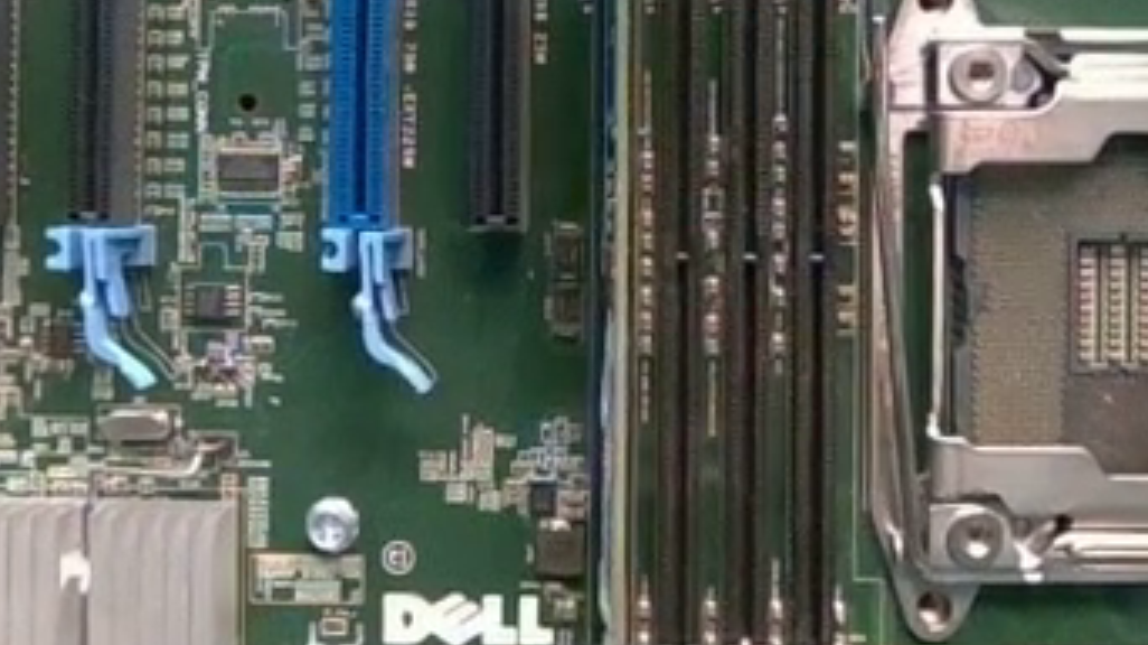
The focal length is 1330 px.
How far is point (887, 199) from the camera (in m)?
0.20
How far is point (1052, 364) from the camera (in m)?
0.20
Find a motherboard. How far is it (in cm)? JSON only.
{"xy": [545, 45], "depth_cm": 20.9}
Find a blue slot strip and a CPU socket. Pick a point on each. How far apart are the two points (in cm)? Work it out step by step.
Blue slot strip: at (364, 246), depth ~ 19.4 cm
CPU socket: at (1102, 213), depth ~ 20.3 cm
Difference in the image plane ~ 11.2 cm
Depth difference = 20.3 - 19.4 = 0.9 cm
Total distance = sqrt(difference in the image plane**2 + depth difference**2) = sqrt(11.2**2 + 0.9**2) = 11.2 cm
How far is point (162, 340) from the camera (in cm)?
20.9
